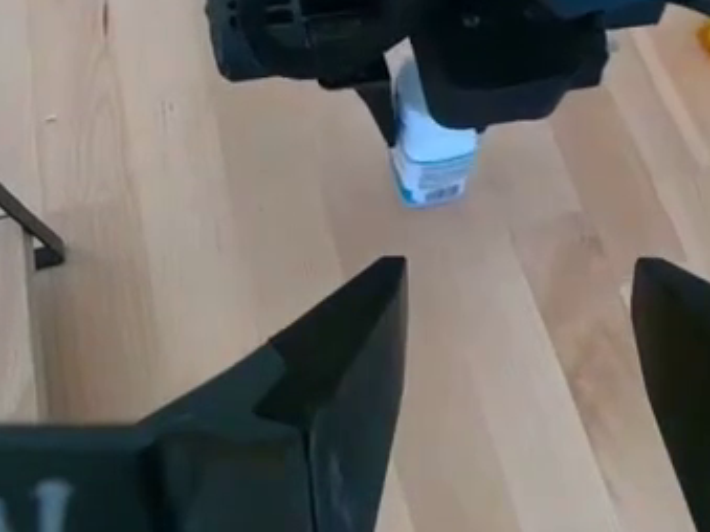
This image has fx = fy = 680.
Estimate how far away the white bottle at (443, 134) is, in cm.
32.7
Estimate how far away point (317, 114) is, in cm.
39.8
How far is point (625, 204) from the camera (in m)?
0.40
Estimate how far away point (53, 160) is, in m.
0.36
